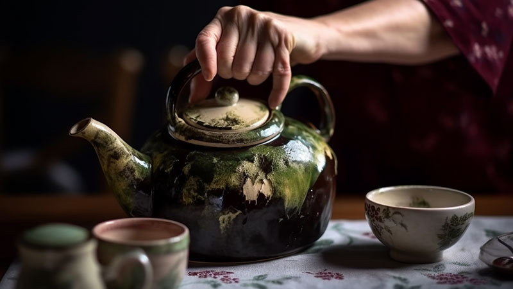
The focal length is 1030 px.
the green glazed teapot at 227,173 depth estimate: 36.9 in.
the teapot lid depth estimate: 38.5 in.
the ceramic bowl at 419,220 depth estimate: 37.3 in.
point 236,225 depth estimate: 37.0 in.
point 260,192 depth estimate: 37.0 in.
